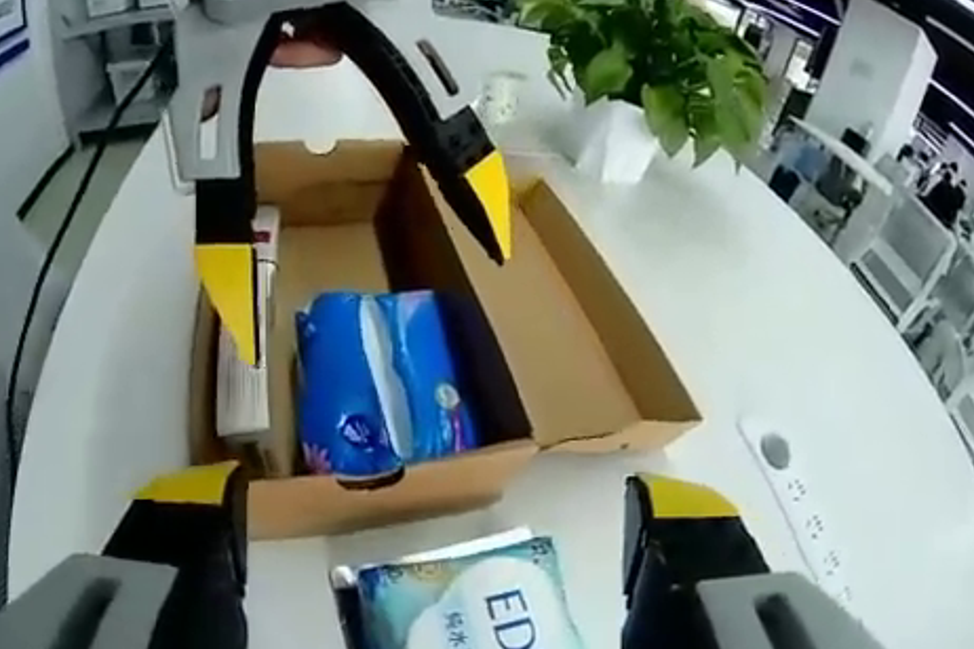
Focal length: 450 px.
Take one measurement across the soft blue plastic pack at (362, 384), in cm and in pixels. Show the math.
Physical size ≈ 8.7 cm
Edges: (303, 386), (457, 382)
Apparent size = √((457 - 303)² + (386 - 382)²) = 154 px
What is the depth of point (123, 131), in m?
2.033
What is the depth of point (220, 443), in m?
0.196
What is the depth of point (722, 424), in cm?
30.9
